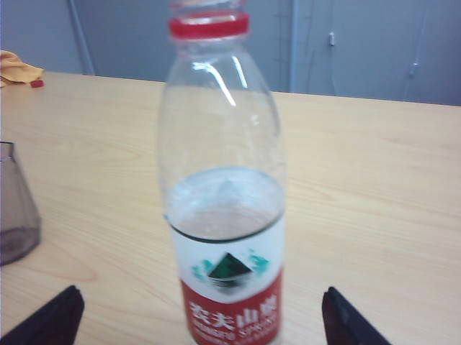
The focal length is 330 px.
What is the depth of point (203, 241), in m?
0.14
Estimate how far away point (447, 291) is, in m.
0.26
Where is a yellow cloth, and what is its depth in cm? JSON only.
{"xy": [16, 71], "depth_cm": 92.0}
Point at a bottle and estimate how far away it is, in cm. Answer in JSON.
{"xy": [221, 163], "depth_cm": 14.3}
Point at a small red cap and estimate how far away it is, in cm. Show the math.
Location: (184, 28)
Edges: (169, 28), (248, 21)
Size in pixels = √((248 - 169)² + (28 - 21)²) = 79 px
Real size ≈ 3.0 cm
Depth = focal length × real size / size in pixels = 330 × 3.0 / 79 = 12.5 cm
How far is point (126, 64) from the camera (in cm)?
229.3
